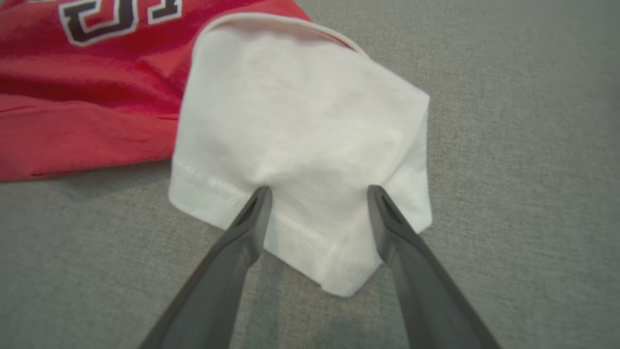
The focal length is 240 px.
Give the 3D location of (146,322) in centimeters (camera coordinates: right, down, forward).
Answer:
(-7.8, 7.2, 11.1)

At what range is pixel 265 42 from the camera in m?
0.104

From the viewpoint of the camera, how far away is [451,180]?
13.0cm

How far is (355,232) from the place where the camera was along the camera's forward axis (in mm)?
104

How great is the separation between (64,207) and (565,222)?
0.927ft

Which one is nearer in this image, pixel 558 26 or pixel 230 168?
pixel 230 168

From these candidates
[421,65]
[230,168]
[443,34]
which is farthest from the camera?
[443,34]

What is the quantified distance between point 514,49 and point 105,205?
0.314 meters

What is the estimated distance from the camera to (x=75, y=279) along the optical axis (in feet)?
0.402

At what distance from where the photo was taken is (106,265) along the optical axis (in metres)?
0.124

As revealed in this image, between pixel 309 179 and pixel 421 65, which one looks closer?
pixel 309 179

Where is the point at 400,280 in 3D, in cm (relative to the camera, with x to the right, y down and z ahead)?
(2.8, 3.3, 7.2)

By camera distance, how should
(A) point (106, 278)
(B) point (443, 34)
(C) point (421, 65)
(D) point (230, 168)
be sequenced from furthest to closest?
(B) point (443, 34)
(C) point (421, 65)
(A) point (106, 278)
(D) point (230, 168)

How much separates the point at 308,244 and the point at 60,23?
0.582 feet

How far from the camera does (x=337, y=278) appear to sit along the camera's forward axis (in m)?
0.105

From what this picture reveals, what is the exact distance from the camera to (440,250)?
0.114m

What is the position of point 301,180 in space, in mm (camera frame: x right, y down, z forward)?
(-3, 3, 102)

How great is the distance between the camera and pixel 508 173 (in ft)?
0.427

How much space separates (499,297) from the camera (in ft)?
0.340

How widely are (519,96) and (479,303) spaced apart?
14.0cm

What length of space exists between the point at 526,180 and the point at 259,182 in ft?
0.469

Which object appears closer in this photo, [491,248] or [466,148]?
[491,248]

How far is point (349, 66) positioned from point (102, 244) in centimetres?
16.0
